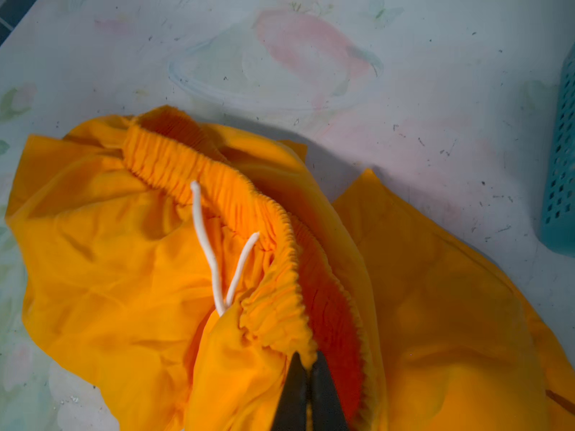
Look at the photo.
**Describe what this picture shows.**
A dark gripper reaches the elastic waistband of a crumpled orange garment with a white drawstring, lying on a pale, stained surface beside a teal perforated plastic item.

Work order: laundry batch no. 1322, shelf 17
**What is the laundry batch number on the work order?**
no. 1322

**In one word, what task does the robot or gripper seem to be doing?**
Folding

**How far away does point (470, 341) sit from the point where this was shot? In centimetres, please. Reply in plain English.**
Roughly 16.7 cm from the viewpoint.

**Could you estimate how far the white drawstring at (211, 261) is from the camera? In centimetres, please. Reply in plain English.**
The depth is 16.4 cm.

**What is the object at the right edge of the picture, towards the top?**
a teal perforated plastic item

